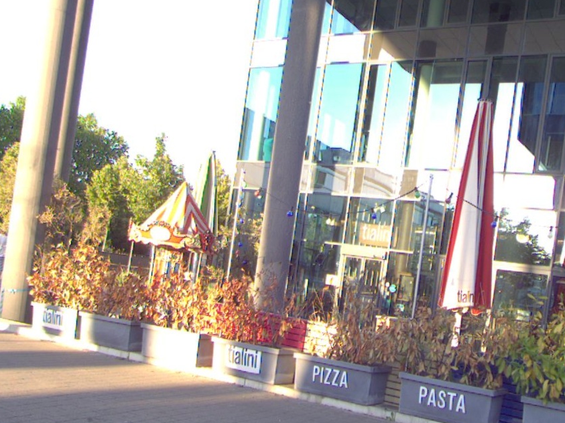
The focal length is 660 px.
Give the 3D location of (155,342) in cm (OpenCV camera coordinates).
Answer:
(-166, 166, 872)

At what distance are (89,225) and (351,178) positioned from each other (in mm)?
7341

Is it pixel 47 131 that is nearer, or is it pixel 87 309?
pixel 87 309

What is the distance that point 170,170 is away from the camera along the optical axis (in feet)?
104

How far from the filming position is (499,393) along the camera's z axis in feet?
20.4

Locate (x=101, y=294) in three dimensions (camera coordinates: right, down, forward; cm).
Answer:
(-250, 113, 937)

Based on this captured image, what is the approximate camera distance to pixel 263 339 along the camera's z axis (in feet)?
27.7

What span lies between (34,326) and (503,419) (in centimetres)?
897

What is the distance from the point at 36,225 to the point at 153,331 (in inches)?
169

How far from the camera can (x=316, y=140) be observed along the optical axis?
18.3 metres

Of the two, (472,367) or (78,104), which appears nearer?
(472,367)

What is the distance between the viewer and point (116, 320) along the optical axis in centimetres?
916

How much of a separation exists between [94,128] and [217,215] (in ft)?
220

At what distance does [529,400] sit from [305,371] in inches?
99.5

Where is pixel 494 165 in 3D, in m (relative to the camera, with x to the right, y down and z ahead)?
(3.46, -0.72, 10.64)

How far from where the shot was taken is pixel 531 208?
1469 centimetres

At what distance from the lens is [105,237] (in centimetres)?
1236

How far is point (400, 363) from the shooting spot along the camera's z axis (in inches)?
290

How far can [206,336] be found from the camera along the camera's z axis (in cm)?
833

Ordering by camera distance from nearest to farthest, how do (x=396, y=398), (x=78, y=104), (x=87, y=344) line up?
(x=396, y=398) < (x=87, y=344) < (x=78, y=104)

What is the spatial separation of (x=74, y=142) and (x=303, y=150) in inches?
208

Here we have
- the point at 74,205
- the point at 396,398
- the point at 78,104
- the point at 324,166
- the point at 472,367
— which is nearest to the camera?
the point at 472,367

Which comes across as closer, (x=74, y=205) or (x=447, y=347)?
(x=447, y=347)
